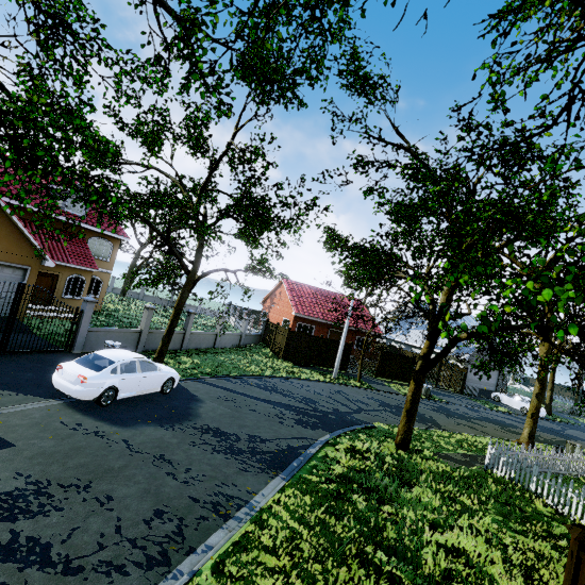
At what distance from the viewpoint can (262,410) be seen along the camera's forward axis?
14.3 meters

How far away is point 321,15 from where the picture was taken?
9.21 m

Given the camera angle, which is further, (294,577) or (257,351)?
(257,351)

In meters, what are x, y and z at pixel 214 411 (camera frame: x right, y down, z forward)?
(-2.94, 4.41, 12.74)

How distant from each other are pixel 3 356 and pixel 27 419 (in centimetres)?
522

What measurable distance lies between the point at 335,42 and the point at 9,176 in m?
8.82

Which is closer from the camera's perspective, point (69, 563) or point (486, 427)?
point (69, 563)

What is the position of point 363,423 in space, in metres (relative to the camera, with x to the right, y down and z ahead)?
(3.27, 6.12, 16.25)

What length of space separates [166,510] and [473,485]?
9.94 m

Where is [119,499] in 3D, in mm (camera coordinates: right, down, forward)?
(-3413, 4062, 6728)

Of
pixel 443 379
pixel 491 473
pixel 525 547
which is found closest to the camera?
pixel 525 547

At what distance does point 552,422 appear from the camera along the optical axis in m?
32.0

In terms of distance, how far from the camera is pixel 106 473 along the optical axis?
291 inches

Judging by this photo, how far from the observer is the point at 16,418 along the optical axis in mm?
8613

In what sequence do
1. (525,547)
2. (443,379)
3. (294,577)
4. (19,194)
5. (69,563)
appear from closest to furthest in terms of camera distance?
(69,563) < (294,577) < (19,194) < (525,547) < (443,379)

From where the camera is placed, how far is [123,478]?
741 cm

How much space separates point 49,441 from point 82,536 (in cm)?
332

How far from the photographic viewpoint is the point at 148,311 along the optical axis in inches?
721

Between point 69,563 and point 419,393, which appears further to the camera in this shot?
point 419,393

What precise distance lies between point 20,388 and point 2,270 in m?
8.39

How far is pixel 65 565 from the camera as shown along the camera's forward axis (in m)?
5.05

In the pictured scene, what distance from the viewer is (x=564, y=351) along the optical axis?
10.5 meters

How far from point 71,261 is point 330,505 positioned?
21848 millimetres
